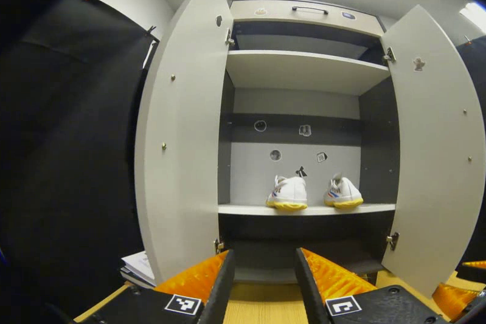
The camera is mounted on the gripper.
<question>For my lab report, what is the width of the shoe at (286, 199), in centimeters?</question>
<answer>6.9 cm or so.</answer>
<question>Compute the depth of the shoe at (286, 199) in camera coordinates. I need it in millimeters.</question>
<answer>About 360 mm from the camera.</answer>
